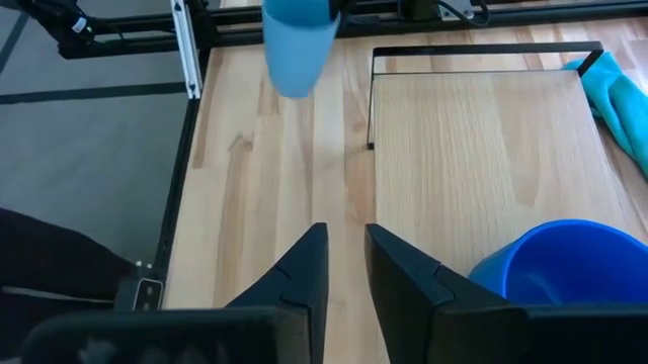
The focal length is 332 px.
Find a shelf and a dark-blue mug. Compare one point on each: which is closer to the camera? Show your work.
Shelf: at (466, 152), depth ≈ 29.6 cm
Dark-blue mug: at (562, 265), depth ≈ 20.5 cm
Depths: 20.5 < 29.6
Answer: dark-blue mug
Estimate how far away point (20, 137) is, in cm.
166.9
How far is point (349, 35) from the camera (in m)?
0.552
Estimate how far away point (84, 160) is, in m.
1.571
